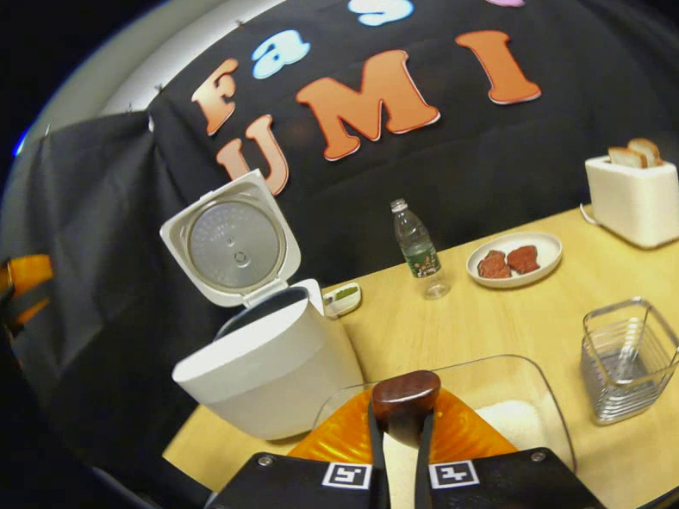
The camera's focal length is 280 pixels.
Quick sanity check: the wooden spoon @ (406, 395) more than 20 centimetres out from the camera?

No

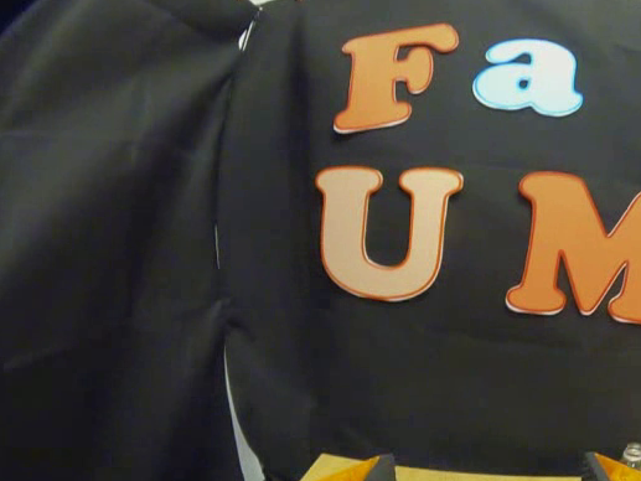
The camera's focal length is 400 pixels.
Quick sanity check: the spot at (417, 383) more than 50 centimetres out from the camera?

Yes

